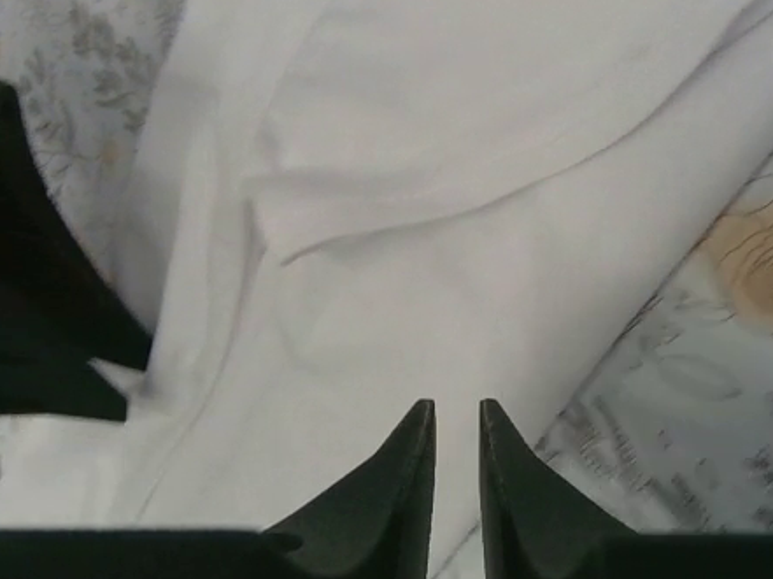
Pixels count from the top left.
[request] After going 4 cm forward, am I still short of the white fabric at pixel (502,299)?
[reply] Yep.
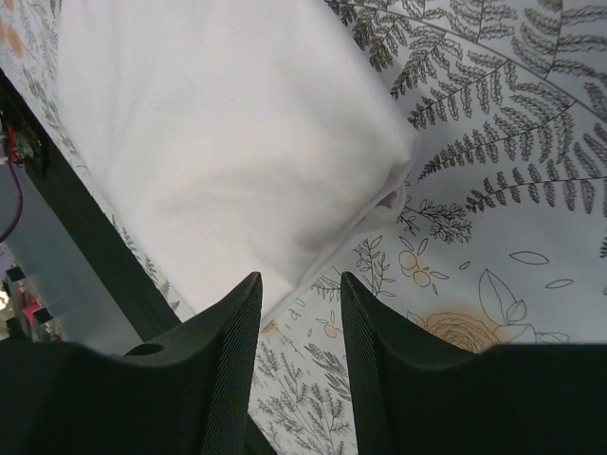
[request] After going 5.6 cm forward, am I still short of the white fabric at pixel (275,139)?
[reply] Nope.
